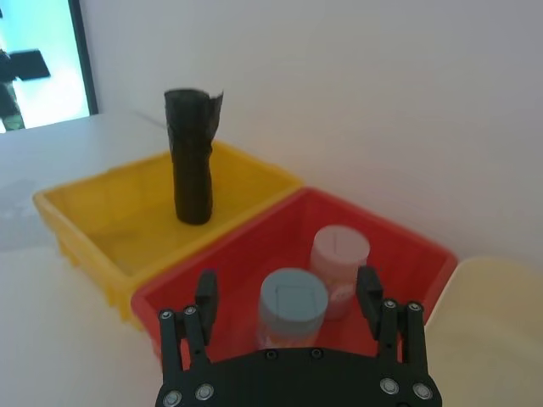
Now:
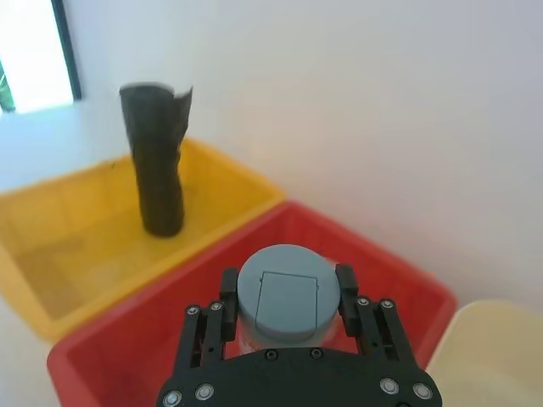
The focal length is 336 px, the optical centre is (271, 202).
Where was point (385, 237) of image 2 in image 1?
[390, 218]
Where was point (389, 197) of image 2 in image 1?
[392, 181]
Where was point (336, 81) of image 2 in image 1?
[342, 84]
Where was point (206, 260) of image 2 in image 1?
[244, 232]
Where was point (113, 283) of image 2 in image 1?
[156, 261]
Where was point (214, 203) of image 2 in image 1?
[235, 195]
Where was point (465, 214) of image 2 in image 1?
[457, 191]
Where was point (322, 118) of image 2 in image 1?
[331, 116]
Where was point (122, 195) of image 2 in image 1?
[155, 189]
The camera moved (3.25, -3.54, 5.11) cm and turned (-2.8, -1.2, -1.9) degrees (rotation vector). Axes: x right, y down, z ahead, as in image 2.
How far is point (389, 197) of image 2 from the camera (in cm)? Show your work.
In image 1: (392, 181)
Lens distortion: small
Corrected for the turn = (392, 181) rotated by (2.8, 1.2, 1.9) degrees = (401, 168)
Disparity in y = 168 - 197 = -29 px
Pixels from centre = 168 - 202 = -34 px
Depth = (focal length * move down - pixels from centre * move ahead) / disparity = (336 * (-3.54) - (-34) * 5.11) / (-29) = (-1189.44 - (-173.74)) / (-29) = -1015.7 / (-29) = 35.0 cm
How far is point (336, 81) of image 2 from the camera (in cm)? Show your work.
In image 1: (342, 84)
Lens distortion: small
Corrected for the turn = (342, 84) rotated by (2.8, 1.2, 1.9) degrees = (355, 67)
Disparity in x = 355 - 336 = 19 px
Pixels from centre = 355 - 271 = 84 px
Depth = (focal length * move right - pixels from centre * move ahead) / disparity = (336 * 3.25 - 84 * 5.11) / 19 = (1092 - 429.24) / 19 = 662.76 / 19 = 34.9 cm
